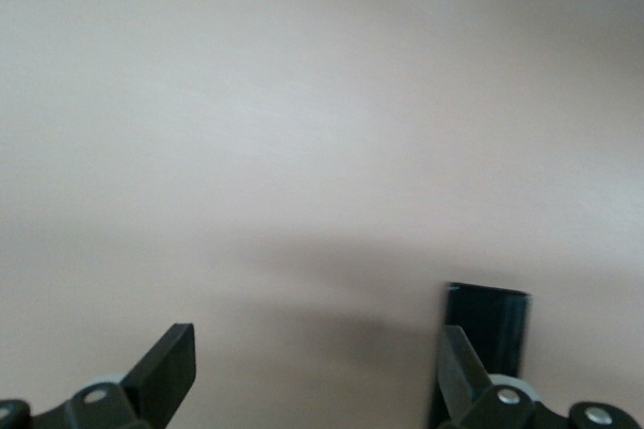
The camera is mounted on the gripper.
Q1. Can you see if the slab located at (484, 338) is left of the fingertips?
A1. No.

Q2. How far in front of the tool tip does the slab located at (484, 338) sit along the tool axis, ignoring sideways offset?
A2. It's 17.8 cm.

